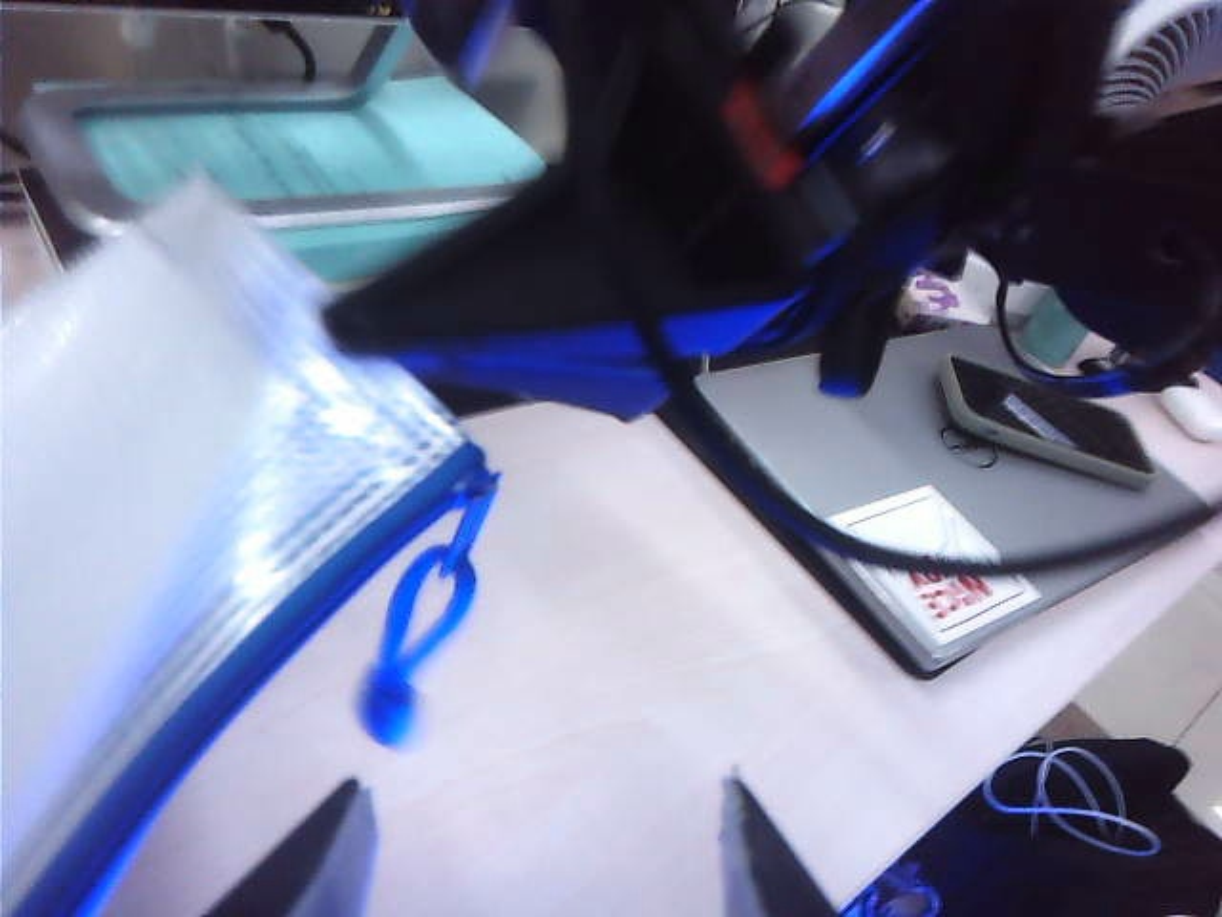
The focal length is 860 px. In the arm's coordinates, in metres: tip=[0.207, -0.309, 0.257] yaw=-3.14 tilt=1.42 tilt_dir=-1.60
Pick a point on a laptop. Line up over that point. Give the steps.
Laptop: at (896, 535)
Where the gripper would land: below the image
Error right in the image: about 0.210 m
Error up in the image: about 0.316 m
Image right, in the arm's axes = (cos(yaw), sin(yaw)) = (cos(-3.14), sin(-3.14)) = (-1.000, -0.002)
Image up, in the arm's axes = (-sin(yaw), cos(yaw)) = (0.002, -1.000)
Move = error right * image right + error up * image up = 0.210 * (-1.000, -0.002) + 0.316 * (0.002, -1.000) = (-0.209, -0.316) m
Target = tip + move = (0.207, -0.309) + (-0.209, -0.316) = (-0.002, -0.625) m
Length of the move = sqrt((-0.209)^2 + (-0.316)^2) = 0.379 m
Lined up before the move (within 0.02 m)? 0.379 >= 0.02, so no
